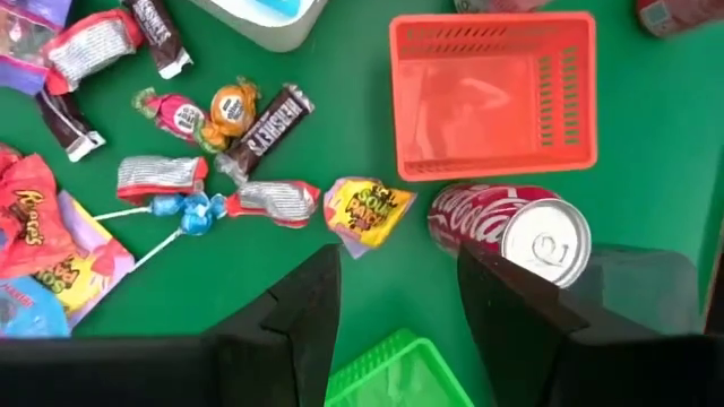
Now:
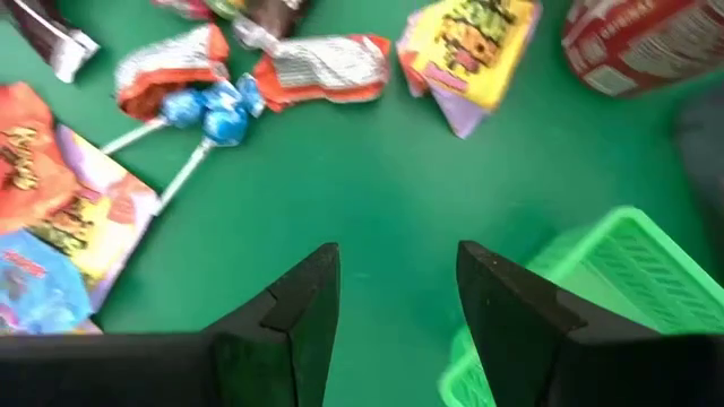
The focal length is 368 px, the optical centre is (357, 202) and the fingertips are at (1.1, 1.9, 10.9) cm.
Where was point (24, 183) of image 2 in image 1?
[30, 239]
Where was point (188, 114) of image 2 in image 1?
[169, 213]
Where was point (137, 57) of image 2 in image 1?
[138, 163]
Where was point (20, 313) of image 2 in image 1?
[7, 332]
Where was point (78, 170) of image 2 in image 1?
[73, 231]
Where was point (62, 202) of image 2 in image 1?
[60, 258]
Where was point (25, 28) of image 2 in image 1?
[49, 120]
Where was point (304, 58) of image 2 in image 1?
[260, 196]
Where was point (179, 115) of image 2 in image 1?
[163, 213]
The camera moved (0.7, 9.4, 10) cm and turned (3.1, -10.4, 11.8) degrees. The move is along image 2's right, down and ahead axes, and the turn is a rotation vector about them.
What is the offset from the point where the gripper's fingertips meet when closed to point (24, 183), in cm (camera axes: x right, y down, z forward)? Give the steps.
Same point in image 1: (30, 239)
Lens distortion: small
Without the rotation = (30, 239) rotated by (-3.1, 10.4, -11.8) degrees = (145, 306)
Parallax in y = 306 - 183 = 123 px
Pixels from centre = 306 - 202 = 104 px
Depth = (focal length * move down - pixels from centre * move ahead) / parallax = (368 * 9.4 - 104 * 10) / 123 = (3459.2 - 1040) / 123 = 2419.2 / 123 = 19.7 cm
Right of the camera ~ -18.1 cm
Down from the camera ~ -1.0 cm
Offset = (right, down, depth) - fingertips = (-18.1, -1.0, 19.7) - (1.1, 1.9, 10.9) = (-19.2, -2.9, 8.8) cm
Between the fingers? no
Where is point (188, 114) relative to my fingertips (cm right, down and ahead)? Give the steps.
Same point in image 1: (169, 213)
Lens distortion: small
Without the rotation = (169, 213) rotated by (-3.1, 10.4, -11.8) degrees = (253, 261)
Parallax in y = 261 - 114 = 147 px
Pixels from centre = 261 - 202 = 59 px
Depth = (focal length * move down - pixels from centre * move ahead) / parallax = (368 * 9.4 - 59 * 10) / 147 = (3459.2 - 590) / 147 = 2869.2 / 147 = 19.5 cm
Right of the camera = (x - centre x) * depth / focal length = (188 - 357) * 19.5 / 368 = -9.0 cm
Down from the camera = (y - centre y) * depth / focal length = (114 - 202) * 19.5 / 368 = -4.7 cm
Offset = (right, down, depth) - fingertips = (-9.0, -4.7, 19.5) - (1.1, 1.9, 10.9) = (-10.1, -6.6, 8.6) cm
Between the fingers? no
